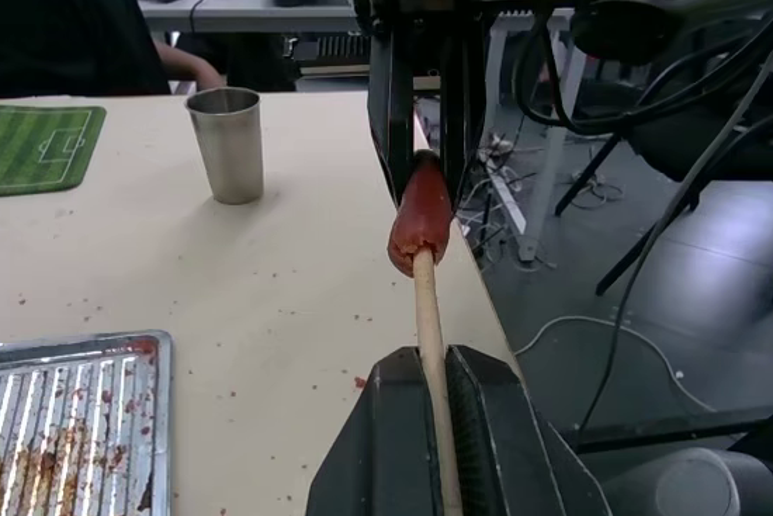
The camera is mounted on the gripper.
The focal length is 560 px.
**Question:** Would taping a card over the right half of the image leave the cup mostly uncovered?
**Answer:** yes

**Question:** Which side edge of the image is the cup not close to, right or left?
**Answer:** right

